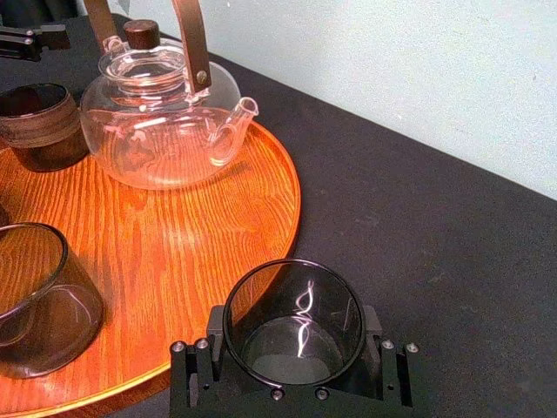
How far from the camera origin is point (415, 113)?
0.36m

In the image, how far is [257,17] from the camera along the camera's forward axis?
0.46 meters

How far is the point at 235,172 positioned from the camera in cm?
32.4

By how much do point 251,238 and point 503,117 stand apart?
244 mm

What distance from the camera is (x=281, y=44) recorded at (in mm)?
448

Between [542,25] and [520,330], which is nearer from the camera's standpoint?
[520,330]

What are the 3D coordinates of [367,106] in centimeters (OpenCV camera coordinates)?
(10.2, -12.5, 39.9)

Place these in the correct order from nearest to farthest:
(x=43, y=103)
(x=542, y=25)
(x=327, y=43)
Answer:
(x=542, y=25) → (x=43, y=103) → (x=327, y=43)

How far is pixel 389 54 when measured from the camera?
346 mm

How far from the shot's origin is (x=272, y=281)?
18.6cm

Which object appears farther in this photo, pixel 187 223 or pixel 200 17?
pixel 187 223

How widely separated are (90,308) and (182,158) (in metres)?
0.13

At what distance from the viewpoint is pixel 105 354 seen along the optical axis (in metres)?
0.20

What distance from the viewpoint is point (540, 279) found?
0.24 m

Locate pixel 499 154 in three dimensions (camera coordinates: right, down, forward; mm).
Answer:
(205, -56, 318)

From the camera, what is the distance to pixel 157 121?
265 millimetres

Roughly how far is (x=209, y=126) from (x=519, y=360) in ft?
0.86

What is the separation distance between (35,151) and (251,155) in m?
0.20

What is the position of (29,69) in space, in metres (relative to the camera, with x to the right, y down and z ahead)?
(-0.385, -0.222, 0.520)

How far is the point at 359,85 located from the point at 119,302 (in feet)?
1.08

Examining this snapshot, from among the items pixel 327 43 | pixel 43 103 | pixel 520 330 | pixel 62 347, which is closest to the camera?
pixel 62 347

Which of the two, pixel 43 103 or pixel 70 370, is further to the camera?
pixel 43 103

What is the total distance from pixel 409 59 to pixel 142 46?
0.804 ft
